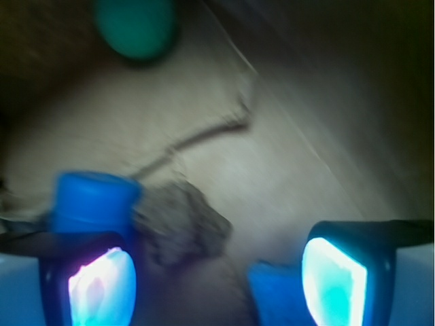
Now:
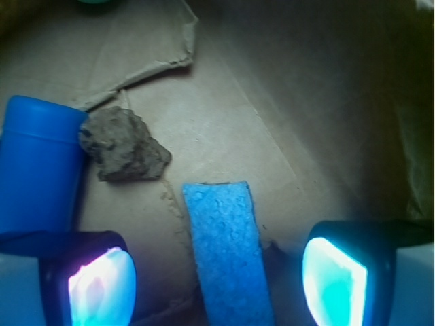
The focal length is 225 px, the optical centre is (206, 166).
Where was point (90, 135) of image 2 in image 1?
[145, 219]
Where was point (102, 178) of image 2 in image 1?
[157, 263]
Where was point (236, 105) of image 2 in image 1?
[304, 163]
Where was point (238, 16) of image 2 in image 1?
[299, 60]
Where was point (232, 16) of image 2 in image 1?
[292, 60]
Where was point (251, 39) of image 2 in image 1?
[318, 84]
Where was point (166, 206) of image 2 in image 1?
[227, 285]
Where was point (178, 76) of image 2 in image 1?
[235, 132]
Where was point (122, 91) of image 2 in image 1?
[176, 152]
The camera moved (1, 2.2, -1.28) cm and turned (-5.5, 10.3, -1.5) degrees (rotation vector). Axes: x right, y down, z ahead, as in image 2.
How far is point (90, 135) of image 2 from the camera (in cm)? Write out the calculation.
Match in image 1: (145, 219)
Lens distortion: small
Corrected for the turn = (145, 219) rotated by (5.5, -10.3, 1.5) degrees = (99, 197)
Parallax in y = 197 − 135 = 62 px
Pixels from centre = 197 − 166 = 31 px
Depth = (focal length × move down − pixels from centre × move ahead) ÷ parallax = (225 × 2.2 − 31 × (-1.28)) ÷ 62 = (495 − (-39.68)) ÷ 62 = 534.68 ÷ 62 = 8.6 cm
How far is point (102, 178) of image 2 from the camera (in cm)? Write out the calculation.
Match in image 1: (157, 263)
Lens distortion: small
Corrected for the turn = (157, 263) rotated by (5.5, -10.3, 1.5) degrees = (113, 241)
Parallax in y = 241 − 178 = 63 px
Pixels from centre = 241 − 166 = 75 px
Depth = (focal length × move down − pixels from centre × move ahead) ÷ parallax = (225 × 2.2 − 75 × (-1.28)) ÷ 63 = (495 − (-96)) ÷ 63 = 591 ÷ 63 = 9.4 cm
